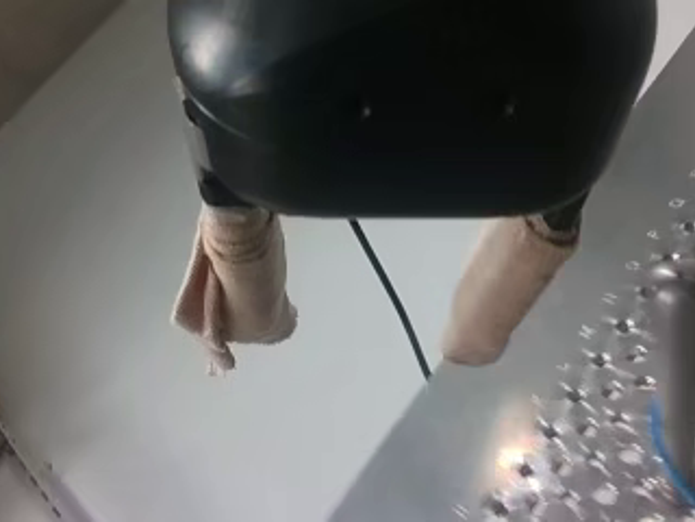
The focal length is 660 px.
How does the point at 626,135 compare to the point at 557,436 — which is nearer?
the point at 557,436

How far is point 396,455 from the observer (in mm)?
310

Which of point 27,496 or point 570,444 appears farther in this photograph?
point 27,496

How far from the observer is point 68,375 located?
1400 mm

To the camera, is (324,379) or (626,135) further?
(324,379)

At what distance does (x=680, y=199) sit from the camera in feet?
1.07

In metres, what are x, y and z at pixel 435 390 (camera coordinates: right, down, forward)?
(0.043, 0.063, 0.320)

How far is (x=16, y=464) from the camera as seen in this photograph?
4.331 ft

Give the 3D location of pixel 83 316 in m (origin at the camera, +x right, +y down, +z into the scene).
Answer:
(-0.597, 0.125, 1.484)

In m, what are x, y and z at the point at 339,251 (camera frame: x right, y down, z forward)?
(-0.015, -0.019, 1.306)

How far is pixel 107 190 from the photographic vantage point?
1.71m

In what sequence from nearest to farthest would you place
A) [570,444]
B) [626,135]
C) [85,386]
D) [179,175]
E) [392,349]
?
[570,444], [626,135], [392,349], [85,386], [179,175]

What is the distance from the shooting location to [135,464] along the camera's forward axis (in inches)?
48.09

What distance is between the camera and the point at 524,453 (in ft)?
0.95

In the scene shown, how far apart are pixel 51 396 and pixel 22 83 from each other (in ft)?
3.88

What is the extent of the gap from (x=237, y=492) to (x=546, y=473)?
3.058 ft

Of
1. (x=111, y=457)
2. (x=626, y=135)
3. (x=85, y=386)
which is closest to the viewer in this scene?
(x=626, y=135)

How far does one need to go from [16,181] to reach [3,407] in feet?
2.49

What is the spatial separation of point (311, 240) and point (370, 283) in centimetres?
18.4

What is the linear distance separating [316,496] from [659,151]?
0.87 metres

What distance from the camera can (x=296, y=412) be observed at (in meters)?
1.16

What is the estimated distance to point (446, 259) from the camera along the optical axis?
1.17 m

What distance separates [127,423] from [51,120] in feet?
3.74
